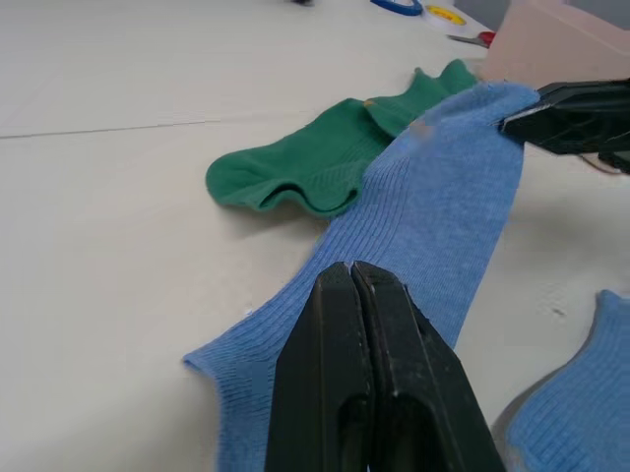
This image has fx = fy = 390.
the point at (223, 401) depth: 13.4 cm
range to the point at (398, 265): 16.7 cm
the point at (365, 131) distance from lens: 30.5 cm
